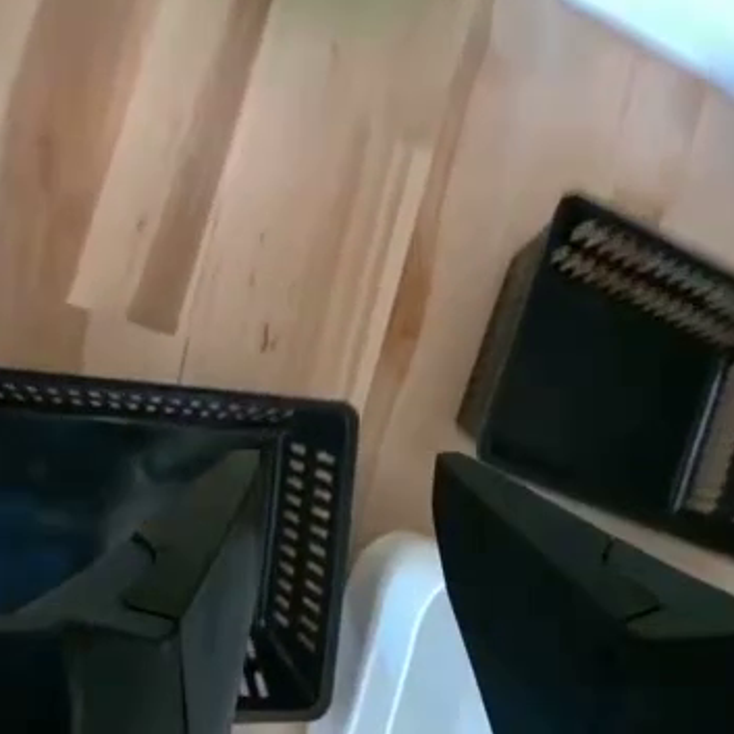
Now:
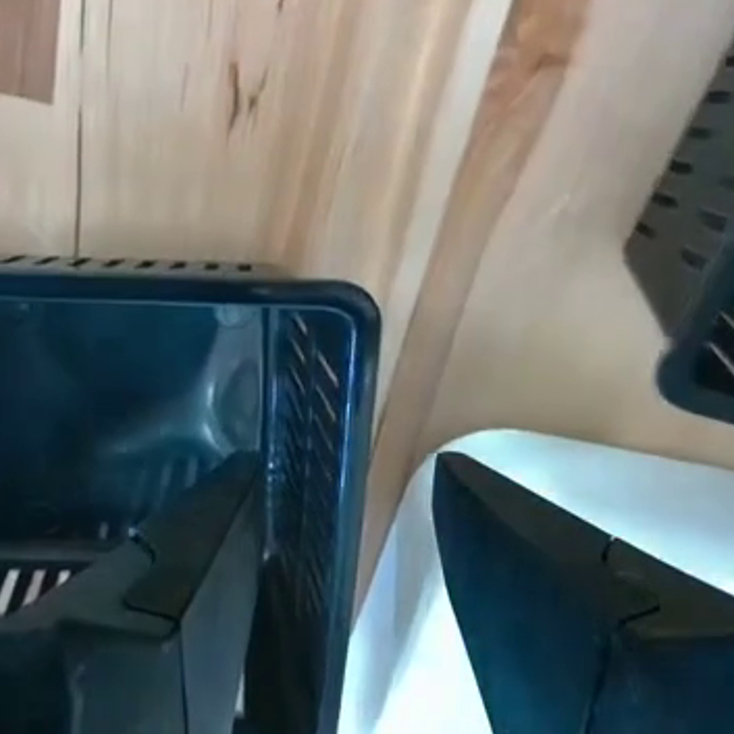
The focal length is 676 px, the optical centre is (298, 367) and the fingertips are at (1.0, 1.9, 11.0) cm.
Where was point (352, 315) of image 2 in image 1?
[347, 411]
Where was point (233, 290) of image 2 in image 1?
[267, 404]
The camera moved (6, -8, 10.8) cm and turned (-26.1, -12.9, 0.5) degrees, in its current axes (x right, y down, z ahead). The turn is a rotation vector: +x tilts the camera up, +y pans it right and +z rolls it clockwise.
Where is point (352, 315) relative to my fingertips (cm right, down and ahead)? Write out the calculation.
Same point in image 1: (347, 411)
Lens distortion: small
Without the rotation = (347, 411) rotated by (26.1, 12.9, -0.5) degrees = (518, 80)
Disparity in y = 80 - 315 = -235 px
Pixels from centre = 80 - 367 = -287 px
Depth = (focal length * move down - pixels from centre * move ahead) / disparity = (676 * (-8) - (-287) * 10.8) / (-235) = (-5408 - (-3099.6)) / (-235) = -2308.4 / (-235) = 9.8 cm
Right of the camera = (x - centre x) * depth / focal length = (352 - 298) * 9.8 / 676 = 0.8 cm
Down from the camera = (y - centre y) * depth / focal length = (315 - 367) * 9.8 / 676 = -0.8 cm
Offset = (right, down, depth) - fingertips = (0.8, -0.8, 9.8) - (1.0, 1.9, 11.0) = (-0.2, -2.7, -1.2) cm
If I closed now, would that point be between the fingertips? no
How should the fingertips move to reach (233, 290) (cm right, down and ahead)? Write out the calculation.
Same point in image 1: (267, 404)
Lens distortion: small
Without the rotation = (267, 404) rotated by (26.1, 12.9, -0.5) degrees = (426, 77)
Disparity in y = 77 - 290 = -213 px
Pixels from centre = 77 - 367 = -290 px
Depth = (focal length * move down - pixels from centre * move ahead) / disparity = (676 * (-8) - (-290) * 10.8) / (-213) = (-5408 - (-3132)) / (-213) = -2276 / (-213) = 10.7 cm
Right of the camera = (x - centre x) * depth / focal length = (233 - 298) * 10.7 / 676 = -1.0 cm
Down from the camera = (y - centre y) * depth / focal length = (290 - 367) * 10.7 / 676 = -1.2 cm
Offset = (right, down, depth) - fingertips = (-1.0, -1.2, 10.7) - (1.0, 1.9, 11.0) = (-2.0, -3.1, -0.3) cm
If I closed now, would that point be between the fingertips? no
